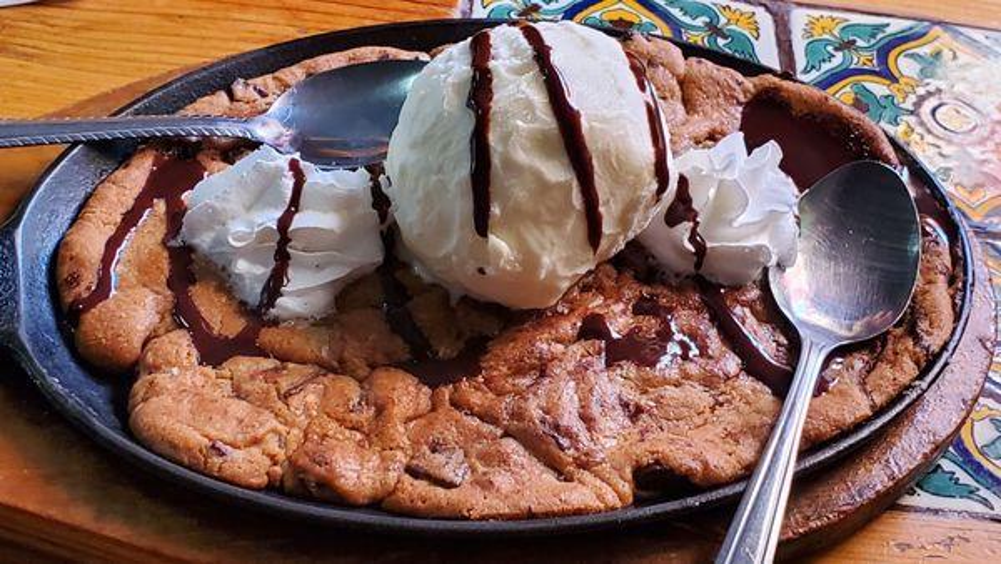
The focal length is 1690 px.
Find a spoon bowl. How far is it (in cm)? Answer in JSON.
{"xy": [851, 256], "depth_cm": 49.1}
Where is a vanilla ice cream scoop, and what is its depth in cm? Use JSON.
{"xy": [526, 162], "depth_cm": 44.8}
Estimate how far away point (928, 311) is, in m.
0.48
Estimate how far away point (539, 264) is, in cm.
45.2
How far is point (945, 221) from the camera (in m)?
0.51
